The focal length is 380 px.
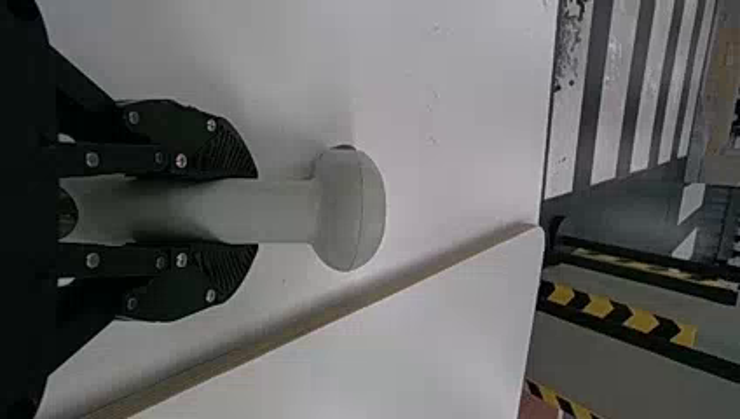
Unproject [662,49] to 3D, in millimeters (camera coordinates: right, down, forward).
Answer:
(2339, -1293, 3069)

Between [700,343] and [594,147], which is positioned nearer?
[700,343]

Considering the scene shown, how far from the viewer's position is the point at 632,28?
257.0 centimetres

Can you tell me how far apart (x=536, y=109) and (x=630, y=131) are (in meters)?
3.105

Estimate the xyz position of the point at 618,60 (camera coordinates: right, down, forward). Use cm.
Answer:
(161.2, -98.2, 249.6)

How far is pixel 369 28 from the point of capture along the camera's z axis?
249mm

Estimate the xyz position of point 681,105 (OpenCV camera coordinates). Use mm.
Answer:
(3066, -1027, 3768)

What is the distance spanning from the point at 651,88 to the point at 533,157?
347.7 cm

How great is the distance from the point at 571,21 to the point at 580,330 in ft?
5.428

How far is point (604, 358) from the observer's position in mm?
1959

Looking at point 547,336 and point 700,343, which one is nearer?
point 700,343

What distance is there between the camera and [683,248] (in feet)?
17.025

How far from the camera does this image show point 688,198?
4.828 metres

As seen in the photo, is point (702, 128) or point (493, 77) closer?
point (493, 77)

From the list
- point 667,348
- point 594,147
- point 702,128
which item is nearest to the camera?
point 667,348

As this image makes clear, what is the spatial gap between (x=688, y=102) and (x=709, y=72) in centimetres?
80.6

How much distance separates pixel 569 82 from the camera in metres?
2.085

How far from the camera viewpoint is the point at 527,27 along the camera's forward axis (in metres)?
0.369

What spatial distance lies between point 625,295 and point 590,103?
1.155 m

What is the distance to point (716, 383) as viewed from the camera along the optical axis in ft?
5.341

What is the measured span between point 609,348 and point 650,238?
255.9 cm

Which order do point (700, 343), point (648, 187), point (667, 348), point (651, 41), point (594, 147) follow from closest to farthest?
point (667, 348)
point (700, 343)
point (594, 147)
point (651, 41)
point (648, 187)

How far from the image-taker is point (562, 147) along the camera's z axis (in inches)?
85.18
